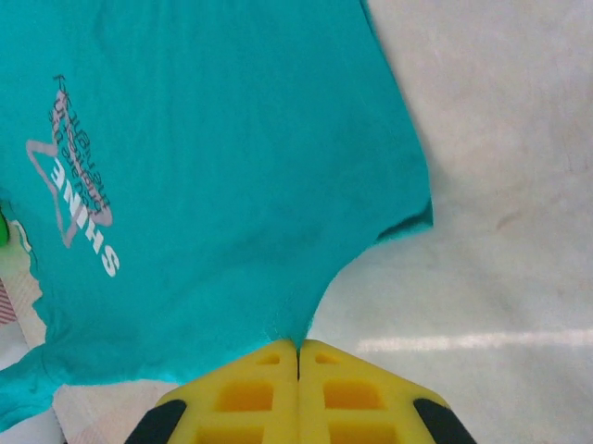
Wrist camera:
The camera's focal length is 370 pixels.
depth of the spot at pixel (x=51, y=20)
~325 mm.
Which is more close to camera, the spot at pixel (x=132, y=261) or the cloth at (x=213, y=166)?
The cloth at (x=213, y=166).
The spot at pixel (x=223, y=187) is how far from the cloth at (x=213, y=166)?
~16 mm.
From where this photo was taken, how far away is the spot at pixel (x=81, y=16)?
~296 mm.
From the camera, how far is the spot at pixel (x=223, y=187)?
~245 mm.
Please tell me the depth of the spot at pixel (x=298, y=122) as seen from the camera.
~198 mm.
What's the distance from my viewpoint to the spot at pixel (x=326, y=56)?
~179 mm.
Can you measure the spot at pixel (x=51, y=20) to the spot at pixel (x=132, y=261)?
~230 mm.
